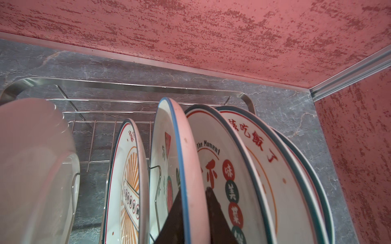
<question>Pixel (86, 32) further away than pixel (239, 10)?
[1] Yes [2] No</question>
<answer>1</answer>
<question>Pixel (102, 43) further away than pixel (42, 106)?
[1] Yes [2] No</question>
<answer>1</answer>
<question>Pixel (328, 104) further away than pixel (282, 12)?
[1] Yes [2] No</question>
<answer>1</answer>
<question>Tell me how far into the scene pixel (181, 57) sits, measured from the camera.
[1] 53 centimetres [2] 35 centimetres</question>
<answer>2</answer>
